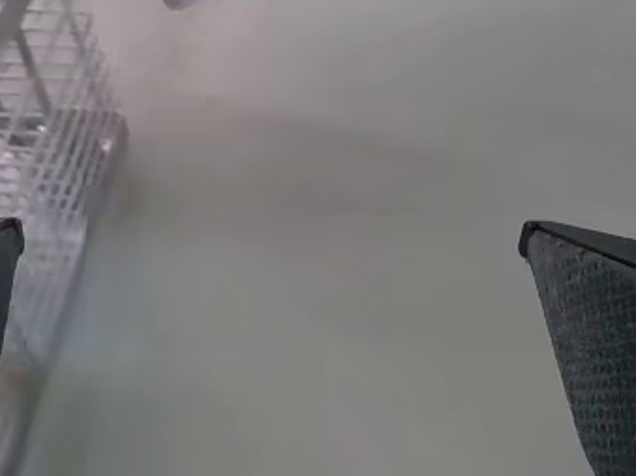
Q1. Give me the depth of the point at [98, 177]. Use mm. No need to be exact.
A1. 354 millimeters

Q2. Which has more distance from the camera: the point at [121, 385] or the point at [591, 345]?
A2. the point at [121, 385]

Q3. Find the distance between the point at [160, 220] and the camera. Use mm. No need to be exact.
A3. 344 millimeters

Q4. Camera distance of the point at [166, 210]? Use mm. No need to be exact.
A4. 346 millimeters

